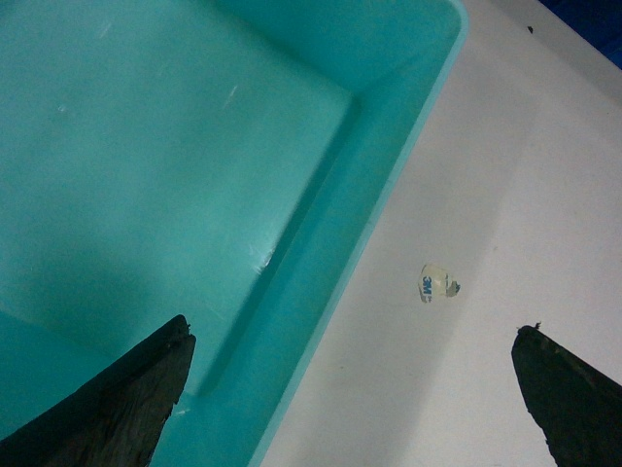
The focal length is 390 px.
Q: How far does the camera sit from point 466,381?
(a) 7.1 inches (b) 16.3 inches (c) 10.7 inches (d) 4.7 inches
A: (c) 10.7 inches
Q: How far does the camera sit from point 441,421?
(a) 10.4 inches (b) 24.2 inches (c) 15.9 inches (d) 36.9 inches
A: (a) 10.4 inches
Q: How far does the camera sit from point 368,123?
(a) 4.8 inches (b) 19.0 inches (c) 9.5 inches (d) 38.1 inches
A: (c) 9.5 inches
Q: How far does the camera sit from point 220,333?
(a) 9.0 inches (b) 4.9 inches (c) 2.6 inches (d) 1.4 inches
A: (a) 9.0 inches
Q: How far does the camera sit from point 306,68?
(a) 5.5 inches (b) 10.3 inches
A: (b) 10.3 inches
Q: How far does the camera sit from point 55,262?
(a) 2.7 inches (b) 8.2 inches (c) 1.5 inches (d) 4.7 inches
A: (b) 8.2 inches
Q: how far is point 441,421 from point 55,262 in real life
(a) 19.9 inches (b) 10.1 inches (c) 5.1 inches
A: (b) 10.1 inches
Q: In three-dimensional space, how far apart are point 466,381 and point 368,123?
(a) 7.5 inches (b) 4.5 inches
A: (a) 7.5 inches
